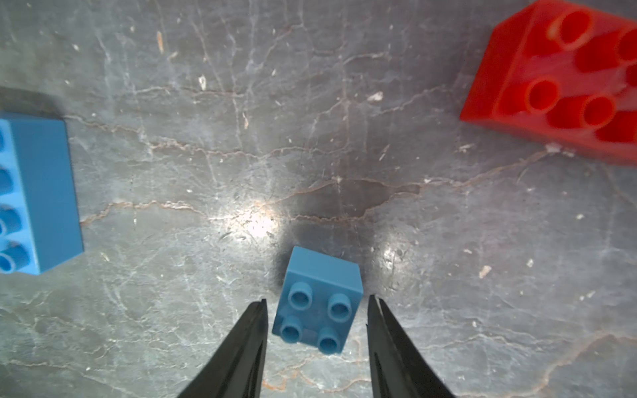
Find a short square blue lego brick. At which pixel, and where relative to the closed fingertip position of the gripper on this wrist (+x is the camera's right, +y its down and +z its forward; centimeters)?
[320, 303], offset (0.2, -1.0, -0.7)

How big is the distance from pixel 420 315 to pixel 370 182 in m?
0.068

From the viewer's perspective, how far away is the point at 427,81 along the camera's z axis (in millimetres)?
85

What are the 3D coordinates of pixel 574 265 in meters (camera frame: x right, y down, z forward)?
(0.115, 0.030, 0.098)

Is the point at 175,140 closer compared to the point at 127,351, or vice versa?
the point at 175,140

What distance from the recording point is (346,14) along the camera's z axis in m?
0.082

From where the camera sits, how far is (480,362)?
0.114 meters

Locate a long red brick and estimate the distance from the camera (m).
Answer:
(558, 83), 0.065 m

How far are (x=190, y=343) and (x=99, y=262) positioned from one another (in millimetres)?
64

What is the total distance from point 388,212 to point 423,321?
5.7cm

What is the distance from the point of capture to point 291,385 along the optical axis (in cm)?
12.7

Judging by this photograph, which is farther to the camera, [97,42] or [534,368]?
[534,368]

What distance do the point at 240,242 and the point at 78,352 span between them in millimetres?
129

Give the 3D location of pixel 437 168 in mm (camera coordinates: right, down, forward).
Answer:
(51, -9, 93)

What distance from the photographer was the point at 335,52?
0.281 ft

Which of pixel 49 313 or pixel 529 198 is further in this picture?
pixel 49 313

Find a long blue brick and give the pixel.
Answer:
(37, 196)

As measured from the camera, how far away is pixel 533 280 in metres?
0.101

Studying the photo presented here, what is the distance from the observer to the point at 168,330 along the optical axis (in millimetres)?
125

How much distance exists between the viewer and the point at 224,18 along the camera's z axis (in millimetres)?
86
